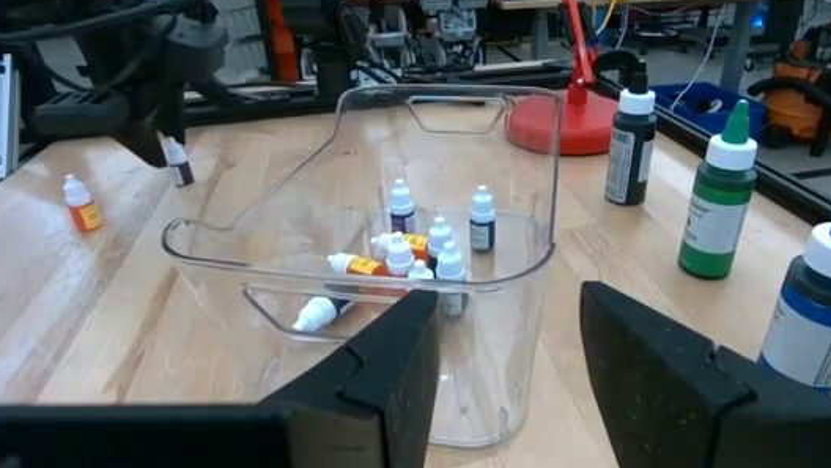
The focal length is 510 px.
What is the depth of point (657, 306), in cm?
32.7
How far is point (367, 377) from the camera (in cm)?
6.4
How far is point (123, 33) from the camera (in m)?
0.393
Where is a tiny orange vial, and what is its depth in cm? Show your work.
Pixel: (77, 204)
Opposite edges: (66, 175), (92, 231)
Size in the image = sqrt((92 - 66)^2 + (231 - 175)^2) = 62 px
Physical size ≈ 5.0 cm
Depth = focal length * physical size / size in the image = 510 * 5.0 / 62 = 41.1 cm
